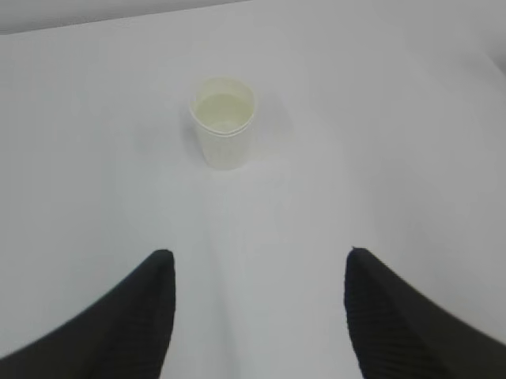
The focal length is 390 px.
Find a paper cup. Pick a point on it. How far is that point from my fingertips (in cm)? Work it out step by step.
Where the fingertips would meet: pixel (260, 278), depth ≈ 12.0 cm
Paper cup: pixel (222, 106), depth ≈ 43.4 cm
Ahead = object depth − fingertip depth = 43.4 − 12.0 = 31.4 cm
Right of the fingertips ≈ -3.6 cm
Down from the fingertips ≈ -11.0 cm
Straight-line distance = √(ahead² + right² + down²) = √(31.4² + (-3.6)² + (-11.0)²) = 33.5 cm
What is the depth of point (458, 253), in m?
0.408
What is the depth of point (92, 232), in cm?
41.1
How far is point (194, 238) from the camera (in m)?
0.409
